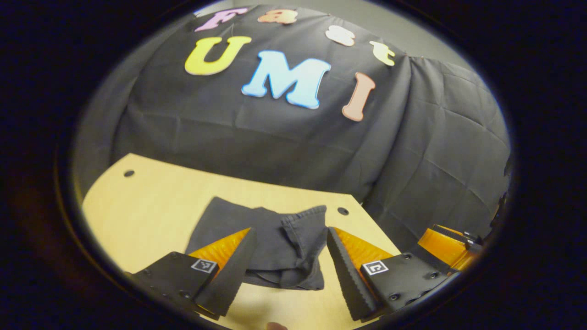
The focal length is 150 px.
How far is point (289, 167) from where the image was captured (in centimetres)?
72.4

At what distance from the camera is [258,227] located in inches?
13.71

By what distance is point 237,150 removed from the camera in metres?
0.662

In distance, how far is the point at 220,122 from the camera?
0.606 m

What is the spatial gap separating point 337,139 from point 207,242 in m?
0.704

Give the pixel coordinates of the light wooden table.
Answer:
[151,201]

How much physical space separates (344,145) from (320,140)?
0.446ft

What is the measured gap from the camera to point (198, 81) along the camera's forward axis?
0.506 m

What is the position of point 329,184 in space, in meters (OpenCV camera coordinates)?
(0.205, 0.102, 0.789)

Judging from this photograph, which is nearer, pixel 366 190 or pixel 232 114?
pixel 232 114

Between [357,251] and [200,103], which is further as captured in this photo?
[200,103]

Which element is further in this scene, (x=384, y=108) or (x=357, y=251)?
(x=384, y=108)

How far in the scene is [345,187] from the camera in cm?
81.5

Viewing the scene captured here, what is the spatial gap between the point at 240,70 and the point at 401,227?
1194 mm

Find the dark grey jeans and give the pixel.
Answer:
(270, 245)

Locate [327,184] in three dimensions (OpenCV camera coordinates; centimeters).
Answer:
(18.9, 10.2, 78.6)

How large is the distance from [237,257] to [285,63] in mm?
783

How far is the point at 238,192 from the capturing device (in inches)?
20.05

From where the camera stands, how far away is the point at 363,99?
24.74 inches
